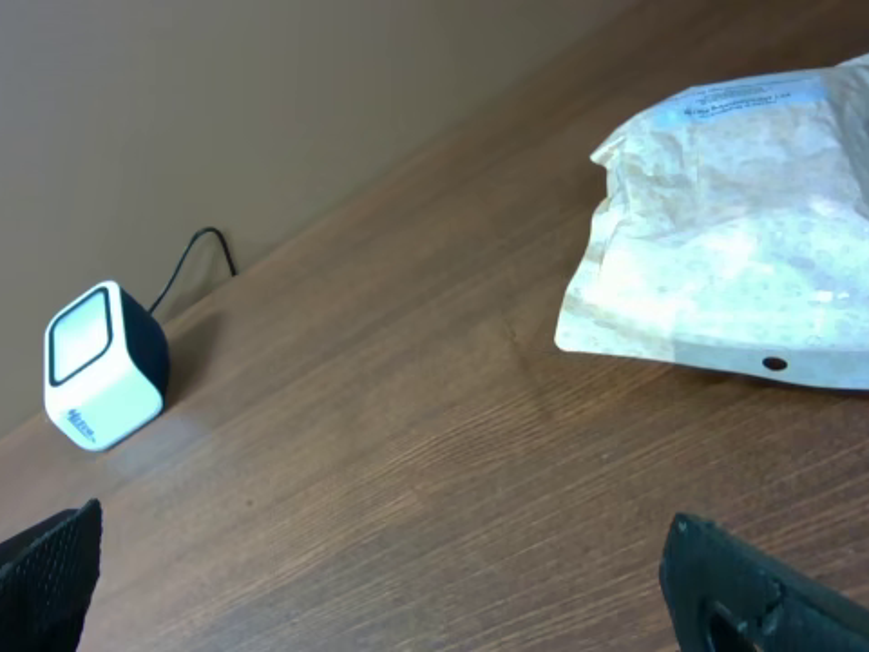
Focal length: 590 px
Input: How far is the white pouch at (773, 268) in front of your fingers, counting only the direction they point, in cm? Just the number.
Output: 14.2
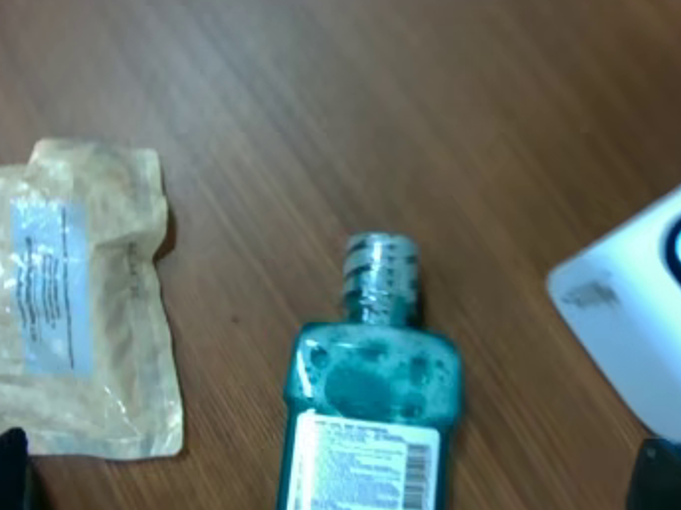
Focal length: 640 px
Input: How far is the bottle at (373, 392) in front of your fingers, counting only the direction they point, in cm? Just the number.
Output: 13.3
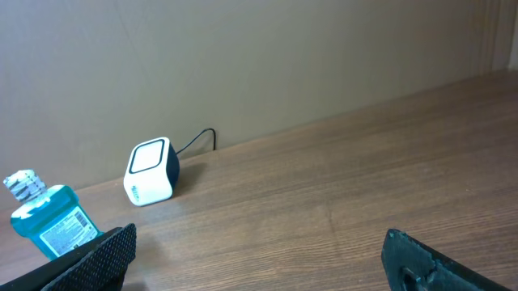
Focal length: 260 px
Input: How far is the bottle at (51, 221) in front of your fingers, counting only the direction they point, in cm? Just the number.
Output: 19.8
